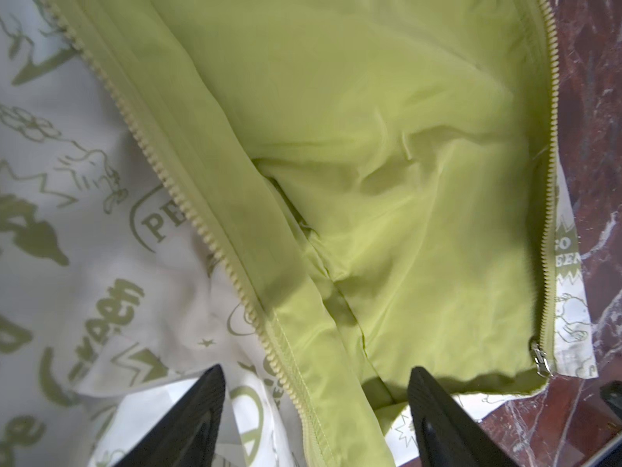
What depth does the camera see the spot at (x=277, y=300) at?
about 4.6 inches
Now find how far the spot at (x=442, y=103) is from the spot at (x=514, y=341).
about 8.1 inches
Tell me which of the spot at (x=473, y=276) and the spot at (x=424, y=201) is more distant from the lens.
the spot at (x=473, y=276)
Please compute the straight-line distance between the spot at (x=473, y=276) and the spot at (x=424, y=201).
about 3.3 inches
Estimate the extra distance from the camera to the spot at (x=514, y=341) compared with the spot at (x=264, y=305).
about 4.8 inches
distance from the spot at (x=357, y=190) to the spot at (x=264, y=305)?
about 3.0 inches
